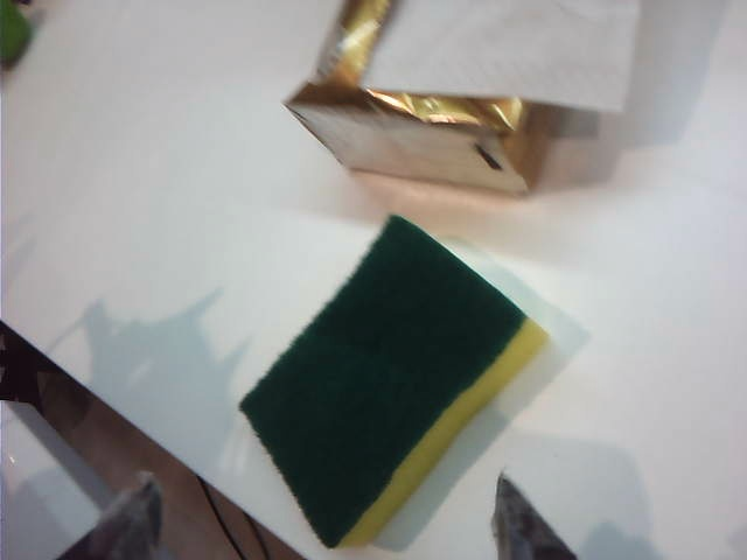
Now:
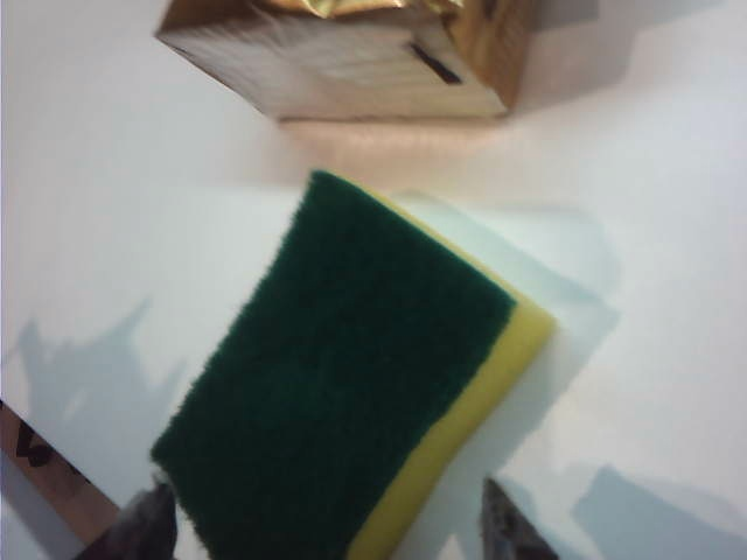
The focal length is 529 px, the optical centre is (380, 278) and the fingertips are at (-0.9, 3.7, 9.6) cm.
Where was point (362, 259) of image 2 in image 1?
[422, 279]
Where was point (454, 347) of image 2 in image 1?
[482, 342]
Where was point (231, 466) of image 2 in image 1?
[307, 416]
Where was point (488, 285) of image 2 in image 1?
[509, 305]
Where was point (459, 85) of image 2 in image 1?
[500, 171]
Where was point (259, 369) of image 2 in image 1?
[335, 348]
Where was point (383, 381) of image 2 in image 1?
[428, 362]
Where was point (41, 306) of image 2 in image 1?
[110, 288]
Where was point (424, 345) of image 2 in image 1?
[460, 340]
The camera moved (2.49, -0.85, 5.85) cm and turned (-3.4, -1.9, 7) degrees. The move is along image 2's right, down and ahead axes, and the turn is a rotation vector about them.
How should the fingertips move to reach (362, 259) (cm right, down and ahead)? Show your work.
In image 1: (422, 279)
Lens distortion: small
Without the rotation = (422, 279) rotated by (3.4, 1.9, -7) degrees = (438, 241)
Shift in x = 438 - 362 = 76 px
Pixels from centre = 438 - 380 = 58 px
Depth = (focal length * move right - pixels from centre * move ahead) / shift = (529 * 2.49 - 58 * 5.85) / 76 = (1317.21 - 339.3) / 76 = 977.91 / 76 = 12.9 cm
Right of the camera = (x - centre x) * depth / focal length = (362 - 380) * 12.9 / 529 = -0.4 cm
Down from the camera = (y - centre y) * depth / focal length = (259 - 278) * 12.9 / 529 = -0.5 cm
From the fingertips = (right, down, depth) - fingertips = (-0.4, -0.5, 12.9) - (-0.9, 3.7, 9.6) = (0.5, -4.2, 3.3) cm
Between the fingers? no
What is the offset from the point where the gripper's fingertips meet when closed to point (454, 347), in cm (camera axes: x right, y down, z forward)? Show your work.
In image 1: (482, 342)
Lens distortion: small
Without the rotation = (482, 342) rotated by (3.4, 1.9, -7) degrees = (505, 297)
Shift in x = 505 - 454 = 51 px
Pixels from centre = 505 - 380 = 125 px
Depth = (focal length * move right - pixels from centre * move ahead) / shift = (529 * 2.49 - 125 * 5.85) / 51 = (1317.21 - 731.25) / 51 = 585.96 / 51 = 11.5 cm
Right of the camera = (x - centre x) * depth / focal length = (454 - 380) * 11.5 / 529 = 1.6 cm
Down from the camera = (y - centre y) * depth / focal length = (347 - 278) * 11.5 / 529 = 1.5 cm
From the fingertips = (right, down, depth) - fingertips = (1.6, 1.5, 11.5) - (-0.9, 3.7, 9.6) = (2.5, -2.2, 1.9) cm
Between the fingers? no
